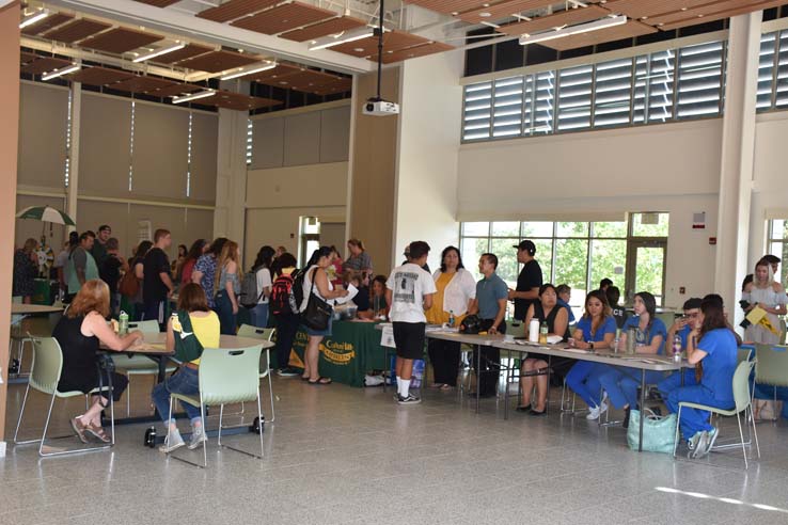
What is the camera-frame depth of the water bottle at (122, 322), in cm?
635.9
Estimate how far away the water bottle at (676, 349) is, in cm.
649.0
